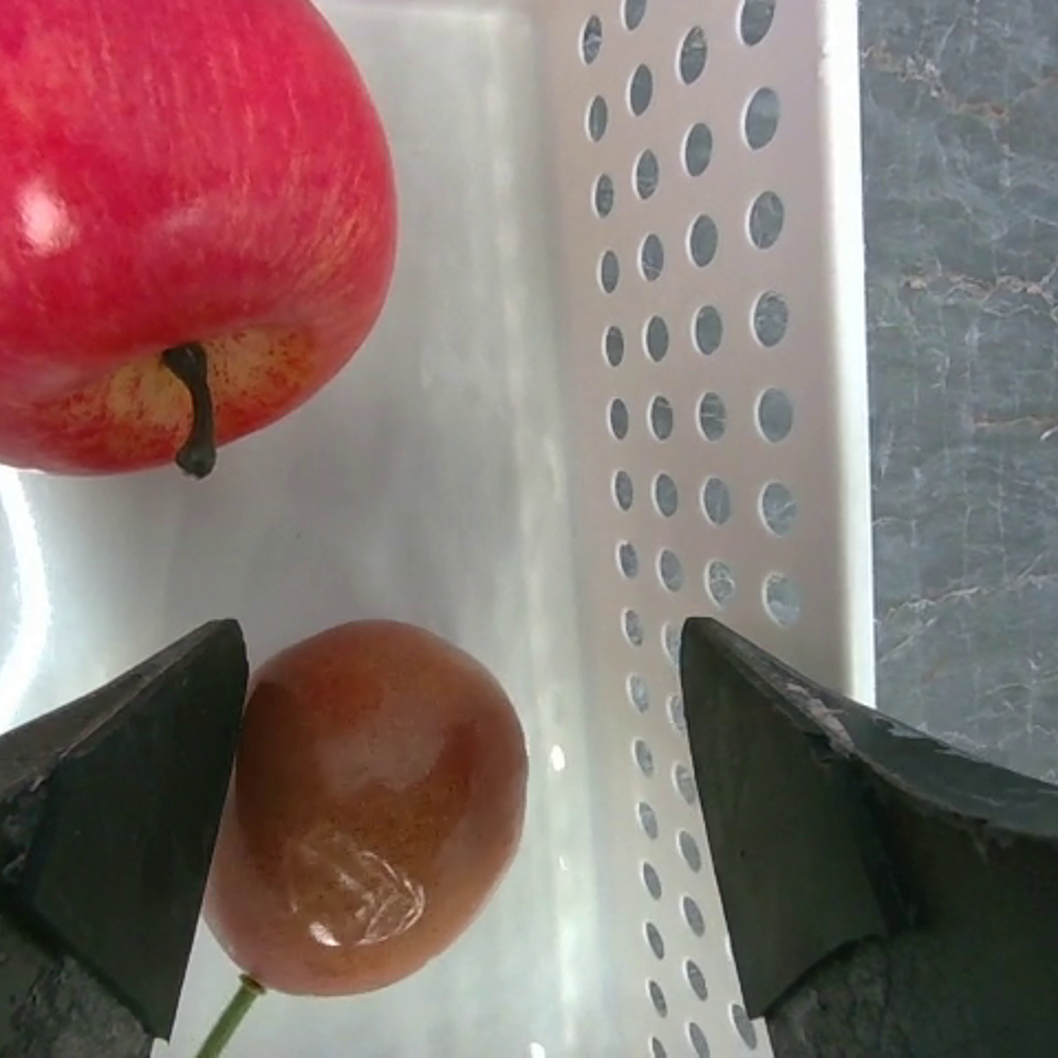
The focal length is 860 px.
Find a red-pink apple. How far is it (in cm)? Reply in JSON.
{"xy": [65, 221], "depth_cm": 9.2}
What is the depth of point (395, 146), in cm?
17.9
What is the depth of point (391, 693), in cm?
13.6
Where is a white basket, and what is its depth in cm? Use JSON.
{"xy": [702, 331], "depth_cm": 15.0}
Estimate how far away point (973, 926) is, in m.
0.06
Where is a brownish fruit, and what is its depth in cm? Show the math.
Pixel: (373, 803)
Edge pixels: (334, 995), (414, 626)
Span in the image = √((414 − 334)² + (995 − 626)²) = 378 px
Real span ≈ 5.8 cm
Depth = focal length × real span / span in the image = 860 × 5.8 / 378 = 13.2 cm
